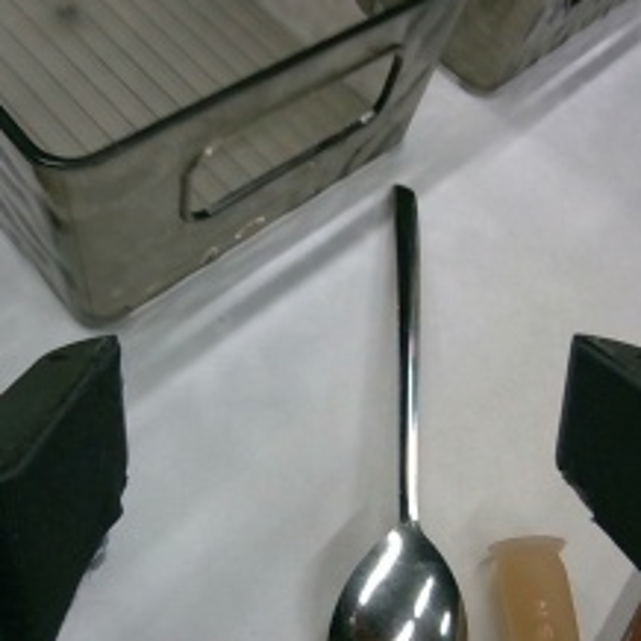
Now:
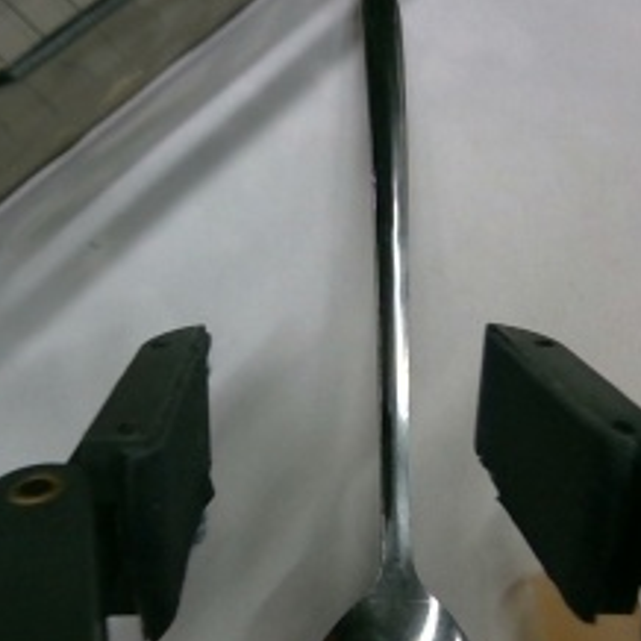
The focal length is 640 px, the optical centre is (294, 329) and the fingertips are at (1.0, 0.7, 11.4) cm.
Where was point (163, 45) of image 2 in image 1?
[279, 206]
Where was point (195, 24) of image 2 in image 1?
[295, 197]
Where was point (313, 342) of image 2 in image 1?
[355, 393]
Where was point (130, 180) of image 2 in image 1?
[247, 284]
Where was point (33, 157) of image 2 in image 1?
[191, 265]
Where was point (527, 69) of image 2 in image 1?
[496, 241]
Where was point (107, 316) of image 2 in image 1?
[227, 363]
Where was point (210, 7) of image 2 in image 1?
[304, 188]
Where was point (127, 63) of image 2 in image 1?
[255, 215]
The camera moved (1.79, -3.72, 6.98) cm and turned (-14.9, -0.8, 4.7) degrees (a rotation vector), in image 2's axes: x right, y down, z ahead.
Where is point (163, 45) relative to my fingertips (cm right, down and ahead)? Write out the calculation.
Same point in image 1: (279, 206)
Lens distortion: small
With the camera's turn undone = (279, 206) rotated by (14.9, 0.8, -4.7) degrees = (269, 22)
Shift in x = 269 - 163 = 106 px
Pixels from centre = 269 - 294 = -25 px
Depth = (focal length · move right - pixels from centre · move ahead) / shift = (640 · 1.79 - (-25) · 6.98) / 106 = (1145.6 - (-174.5)) / 106 = 1320.1 / 106 = 12.5 cm
Right of the camera = (x - centre x) · depth / focal length = (163 - 294) · 12.5 / 640 = -2.6 cm
Down from the camera = (y - centre y) · depth / focal length = (45 - 329) · 12.5 / 640 = -5.5 cm
From the fingertips = (right, down, depth) - fingertips = (-2.6, -5.5, 12.5) - (1.0, 0.7, 11.4) = (-3.6, -6.2, 1.1) cm
If I closed now, would that point be between the fingertips? no
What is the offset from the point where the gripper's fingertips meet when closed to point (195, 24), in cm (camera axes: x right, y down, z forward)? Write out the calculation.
Same point in image 1: (295, 197)
Lens distortion: small
With the camera's turn undone = (295, 197) rotated by (14.9, 0.8, -4.7) degrees = (285, 9)
Shift in x = 285 - 195 = 90 px
Pixels from centre = 285 - 294 = -9 px
Depth = (focal length · move right - pixels from centre · move ahead) / shift = (640 · 1.79 - (-9) · 6.98) / 90 = (1145.6 - (-62.82)) / 90 = 1208.42 / 90 = 13.4 cm
Right of the camera = (x - centre x) · depth / focal length = (195 - 294) · 13.4 / 640 = -2.1 cm
Down from the camera = (y - centre y) · depth / focal length = (24 - 329) · 13.4 / 640 = -6.4 cm
From the fingertips = (right, down, depth) - fingertips = (-2.1, -6.4, 13.4) - (1.0, 0.7, 11.4) = (-3.1, -7.1, 2.0) cm
If I closed now, would that point be between the fingertips? no
